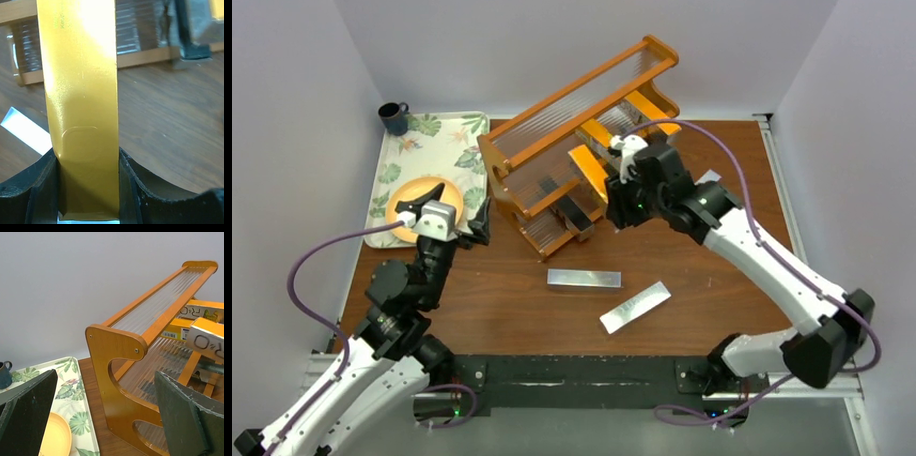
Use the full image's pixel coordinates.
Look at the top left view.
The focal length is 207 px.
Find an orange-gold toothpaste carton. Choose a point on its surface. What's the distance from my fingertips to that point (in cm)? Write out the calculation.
Where the fingertips would meet: pixel (88, 148), depth: about 14.9 cm
Orange-gold toothpaste carton: pixel (81, 100), depth: about 11.2 cm
Ahead = object depth - fingertip depth = 11.2 - 14.9 = -3.7 cm
Right of the fingertips: about -0.4 cm
Down from the fingertips: about -3.1 cm
Distance = sqrt(ahead^2 + right^2 + down^2) = sqrt((-3.7)^2 + (-0.4)^2 + (-3.1)^2) = 4.8 cm
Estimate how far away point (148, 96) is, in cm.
35.7
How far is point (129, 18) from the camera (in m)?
0.351
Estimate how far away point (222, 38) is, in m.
0.177
